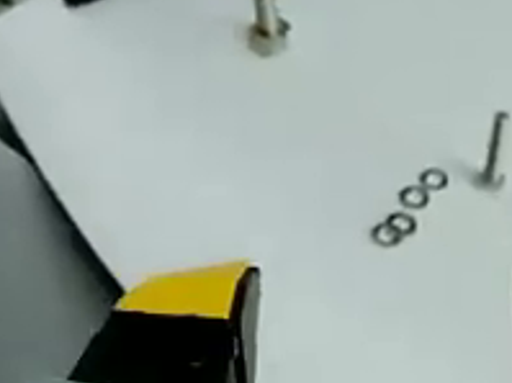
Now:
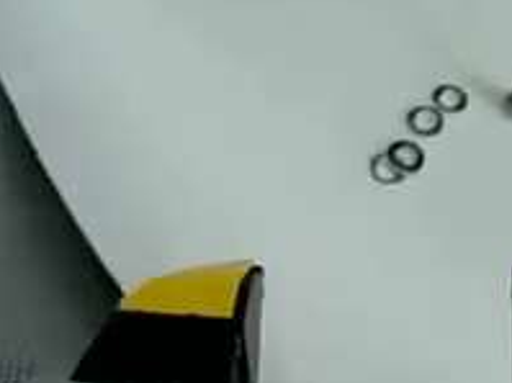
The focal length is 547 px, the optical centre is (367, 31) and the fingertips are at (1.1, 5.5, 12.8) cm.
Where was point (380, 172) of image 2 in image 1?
[381, 236]
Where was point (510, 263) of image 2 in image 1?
out of view
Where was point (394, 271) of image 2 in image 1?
[397, 312]
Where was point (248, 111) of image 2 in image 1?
[265, 198]
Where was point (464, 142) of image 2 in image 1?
[448, 212]
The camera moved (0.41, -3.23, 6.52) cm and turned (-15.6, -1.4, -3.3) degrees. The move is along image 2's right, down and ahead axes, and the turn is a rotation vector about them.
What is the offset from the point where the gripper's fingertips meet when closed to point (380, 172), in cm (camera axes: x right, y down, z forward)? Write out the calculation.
Match in image 1: (381, 236)
Lens distortion: too large to triangulate
Estimated depth ≈ 25.8 cm
Right of the camera ≈ 0.7 cm
Down from the camera ≈ 6.8 cm
Offset = (right, down, depth) - fingertips = (0.7, 6.8, 25.8) - (1.1, 5.5, 12.8) = (-0.4, 1.3, 13.0) cm
Would closing now pinch that exact spot? no
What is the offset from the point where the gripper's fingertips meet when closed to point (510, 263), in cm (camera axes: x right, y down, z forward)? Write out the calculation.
Match in image 1: out of view, so can't triangulate
Estimated depth ≈ 22.5 cm
Right of the camera ≈ 6.5 cm
Down from the camera ≈ 10.5 cm
Offset = (right, down, depth) - fingertips = (6.5, 10.5, 22.5) - (1.1, 5.5, 12.8) = (5.4, 5.0, 9.7) cm
Would closing now pinch that exact spot? no
